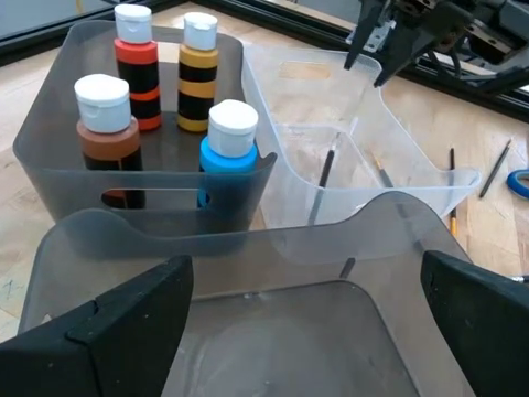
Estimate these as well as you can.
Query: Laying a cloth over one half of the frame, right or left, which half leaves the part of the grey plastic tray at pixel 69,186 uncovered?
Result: right
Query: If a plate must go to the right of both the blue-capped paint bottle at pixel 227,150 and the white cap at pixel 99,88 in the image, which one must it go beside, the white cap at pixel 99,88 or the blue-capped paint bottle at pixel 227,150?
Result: the blue-capped paint bottle
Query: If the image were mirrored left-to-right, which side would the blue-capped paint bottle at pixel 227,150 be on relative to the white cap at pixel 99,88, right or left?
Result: left
